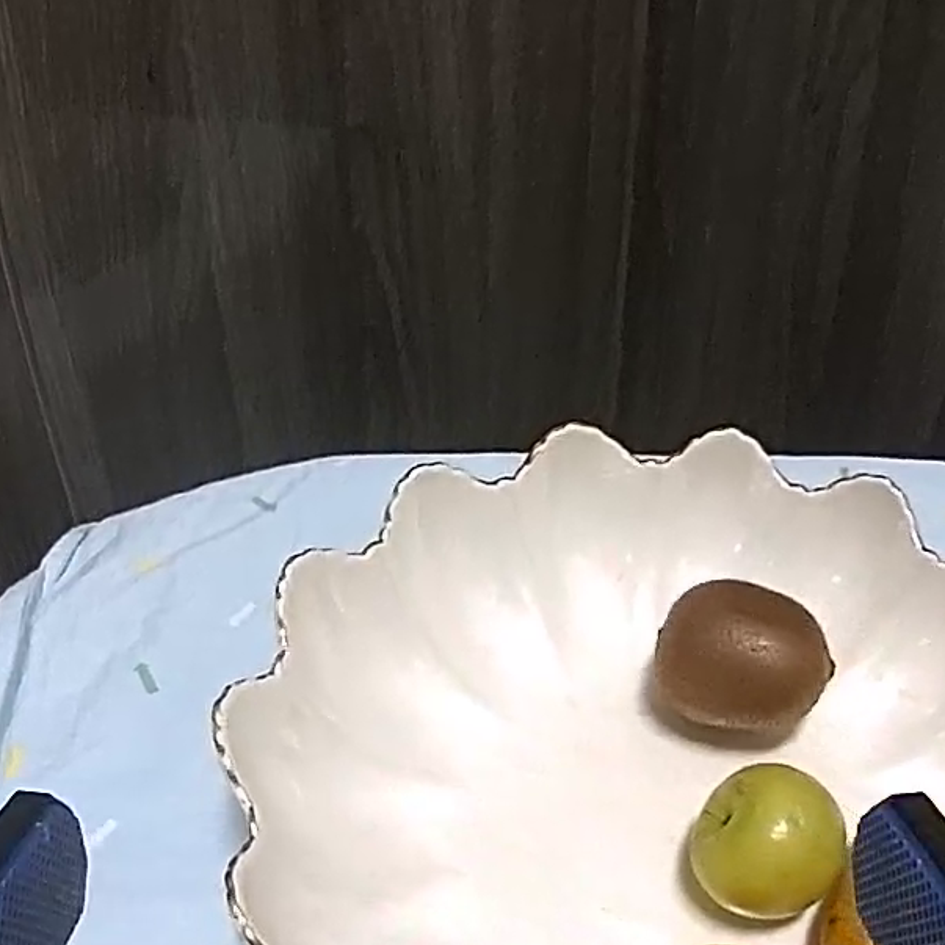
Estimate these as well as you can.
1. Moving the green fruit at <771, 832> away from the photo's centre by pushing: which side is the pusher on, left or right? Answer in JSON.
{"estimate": "left"}
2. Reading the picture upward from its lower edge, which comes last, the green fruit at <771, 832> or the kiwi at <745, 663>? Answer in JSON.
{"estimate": "the kiwi"}
